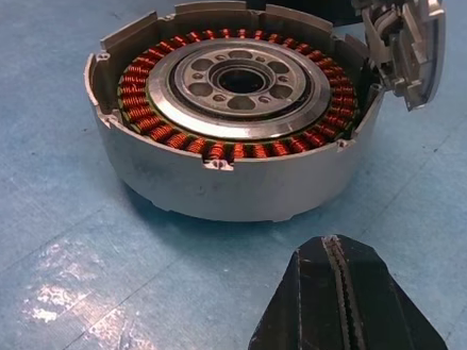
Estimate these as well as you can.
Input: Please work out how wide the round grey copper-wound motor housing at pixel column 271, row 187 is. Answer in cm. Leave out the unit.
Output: 8
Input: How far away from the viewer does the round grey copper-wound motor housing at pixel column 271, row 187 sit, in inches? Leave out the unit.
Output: 5
